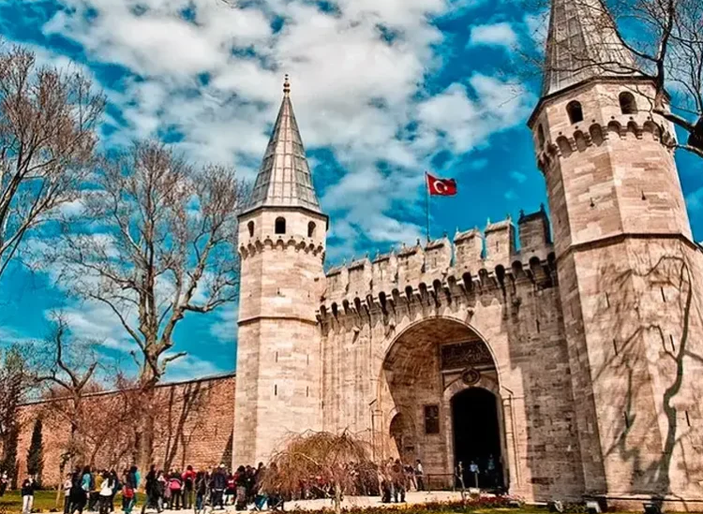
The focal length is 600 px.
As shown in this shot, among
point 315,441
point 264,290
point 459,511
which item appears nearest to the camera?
point 315,441

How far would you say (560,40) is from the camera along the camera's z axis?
18.2 meters

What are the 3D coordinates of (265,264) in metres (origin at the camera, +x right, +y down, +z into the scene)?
(-3.16, 0.28, 21.99)

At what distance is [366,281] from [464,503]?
336 inches

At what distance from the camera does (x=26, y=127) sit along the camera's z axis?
15318mm

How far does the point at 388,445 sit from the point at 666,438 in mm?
9113

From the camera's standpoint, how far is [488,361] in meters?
19.5

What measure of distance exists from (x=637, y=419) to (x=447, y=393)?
307 inches

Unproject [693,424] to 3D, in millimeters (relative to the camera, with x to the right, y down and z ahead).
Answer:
(7518, 3693, 13138)

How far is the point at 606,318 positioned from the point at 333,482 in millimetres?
7725

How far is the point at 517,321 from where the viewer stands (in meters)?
17.3

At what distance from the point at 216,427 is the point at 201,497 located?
7874mm

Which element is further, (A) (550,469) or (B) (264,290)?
(B) (264,290)

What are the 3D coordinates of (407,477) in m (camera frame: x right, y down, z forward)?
(1.72, 6.80, 18.43)

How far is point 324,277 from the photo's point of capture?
2271 cm

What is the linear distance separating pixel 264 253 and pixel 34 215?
815 cm

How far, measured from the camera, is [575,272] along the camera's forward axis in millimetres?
15226

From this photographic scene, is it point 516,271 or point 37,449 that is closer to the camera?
point 516,271

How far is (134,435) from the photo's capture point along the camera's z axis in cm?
2311

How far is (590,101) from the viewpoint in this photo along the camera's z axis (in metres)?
16.4

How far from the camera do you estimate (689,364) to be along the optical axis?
536 inches

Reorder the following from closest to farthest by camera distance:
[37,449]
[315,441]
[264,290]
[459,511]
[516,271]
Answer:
[315,441] < [459,511] < [516,271] < [264,290] < [37,449]

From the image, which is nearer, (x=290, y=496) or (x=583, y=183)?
(x=290, y=496)
